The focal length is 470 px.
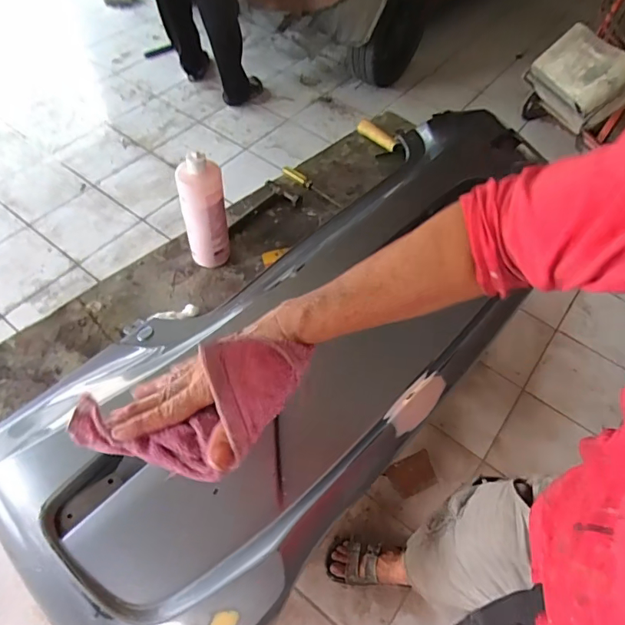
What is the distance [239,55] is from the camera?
219.0 cm

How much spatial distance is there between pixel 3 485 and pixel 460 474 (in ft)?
3.68

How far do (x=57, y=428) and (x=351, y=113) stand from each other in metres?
2.08

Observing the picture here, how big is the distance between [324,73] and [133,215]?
1.23 m

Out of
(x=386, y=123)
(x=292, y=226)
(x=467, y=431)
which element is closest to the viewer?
(x=292, y=226)

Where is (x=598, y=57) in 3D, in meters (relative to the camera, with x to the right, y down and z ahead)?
(1.091, -0.971, 1.785)

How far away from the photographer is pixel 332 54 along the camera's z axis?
2.45 m

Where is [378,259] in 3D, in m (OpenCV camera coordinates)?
(0.060, -0.048, 0.425)

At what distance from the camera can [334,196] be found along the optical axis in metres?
1.10

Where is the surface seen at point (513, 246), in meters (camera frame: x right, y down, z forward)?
(0.159, -0.053, 0.371)

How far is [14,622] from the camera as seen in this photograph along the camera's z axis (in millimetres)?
1091

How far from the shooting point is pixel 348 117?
2.30 meters

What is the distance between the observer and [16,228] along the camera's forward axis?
5.846 feet

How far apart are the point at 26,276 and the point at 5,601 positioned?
98.5cm

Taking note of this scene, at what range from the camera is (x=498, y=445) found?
140.0 centimetres

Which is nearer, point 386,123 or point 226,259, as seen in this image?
point 226,259

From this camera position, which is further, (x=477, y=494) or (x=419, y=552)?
(x=419, y=552)

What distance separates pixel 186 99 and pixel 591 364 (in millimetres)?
2049

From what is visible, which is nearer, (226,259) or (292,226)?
(226,259)

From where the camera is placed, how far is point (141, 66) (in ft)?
7.84

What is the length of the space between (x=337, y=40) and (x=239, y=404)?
2416mm

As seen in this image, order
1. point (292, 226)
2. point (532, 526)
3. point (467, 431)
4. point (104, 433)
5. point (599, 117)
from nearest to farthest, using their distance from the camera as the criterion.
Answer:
point (104, 433) → point (532, 526) → point (292, 226) → point (467, 431) → point (599, 117)

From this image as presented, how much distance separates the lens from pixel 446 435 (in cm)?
138.9
